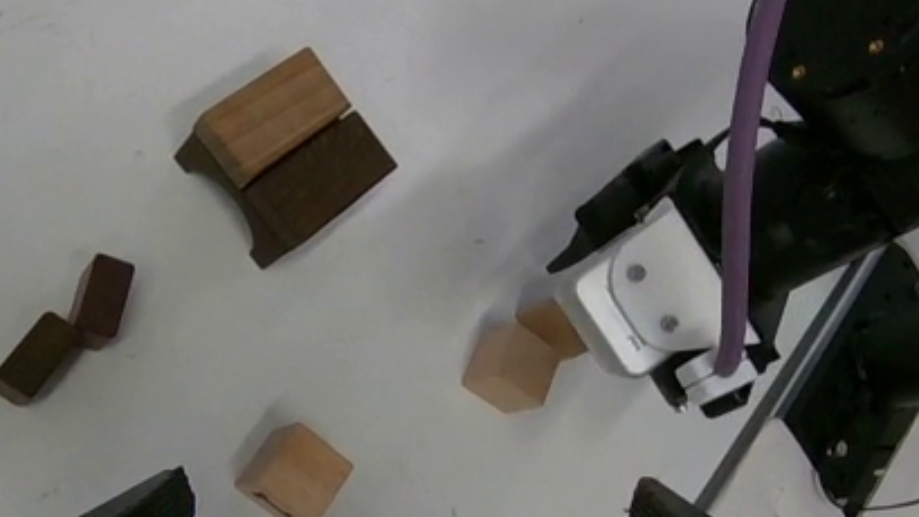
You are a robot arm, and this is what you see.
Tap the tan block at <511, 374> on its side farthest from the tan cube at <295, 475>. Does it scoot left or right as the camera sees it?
Left
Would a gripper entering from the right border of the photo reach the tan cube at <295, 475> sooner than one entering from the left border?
No
